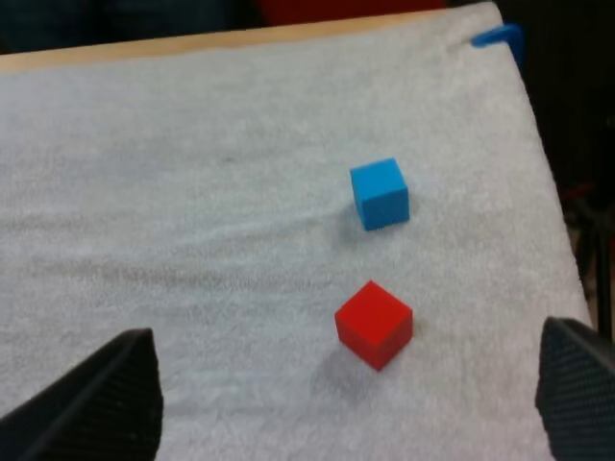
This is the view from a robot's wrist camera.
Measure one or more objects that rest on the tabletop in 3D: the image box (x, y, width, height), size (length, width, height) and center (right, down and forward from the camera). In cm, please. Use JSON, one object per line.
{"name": "red cube", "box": [334, 280, 79, 91], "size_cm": [4.3, 4.2, 3.6], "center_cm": [4.8, 7.2, 42.0]}
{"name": "blue cube", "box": [350, 158, 60, 72], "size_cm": [4.3, 4.1, 4.0], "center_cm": [6.0, -2.7, 49.8]}

